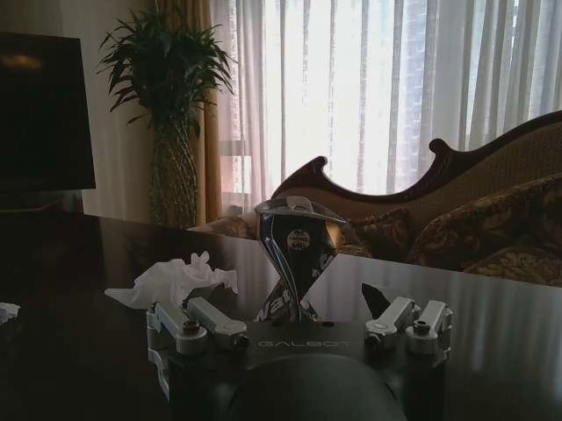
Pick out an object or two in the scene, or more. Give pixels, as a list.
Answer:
- crushed can [299,254]

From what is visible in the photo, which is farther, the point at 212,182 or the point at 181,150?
the point at 212,182

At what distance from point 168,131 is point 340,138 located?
3.589 ft

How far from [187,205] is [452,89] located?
169.2cm

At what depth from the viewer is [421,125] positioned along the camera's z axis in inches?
79.59

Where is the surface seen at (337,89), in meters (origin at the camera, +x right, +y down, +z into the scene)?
(0.387, -0.806, 2.237)

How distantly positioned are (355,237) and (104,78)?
2206mm

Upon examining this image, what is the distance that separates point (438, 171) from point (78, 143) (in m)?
2.110

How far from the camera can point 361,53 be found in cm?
212.6

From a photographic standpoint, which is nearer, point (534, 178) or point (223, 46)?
point (534, 178)

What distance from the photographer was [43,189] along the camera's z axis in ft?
7.106

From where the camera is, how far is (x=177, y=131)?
2055 millimetres

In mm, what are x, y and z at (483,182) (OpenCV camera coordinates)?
(810, -120, 1350)

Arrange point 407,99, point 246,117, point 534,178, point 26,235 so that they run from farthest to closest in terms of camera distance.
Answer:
point 246,117 → point 407,99 → point 534,178 → point 26,235

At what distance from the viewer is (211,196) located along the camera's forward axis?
2.803 meters

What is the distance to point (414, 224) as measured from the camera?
137.6cm

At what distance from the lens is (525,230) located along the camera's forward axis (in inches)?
43.76

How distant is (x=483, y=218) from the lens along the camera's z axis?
1189 millimetres
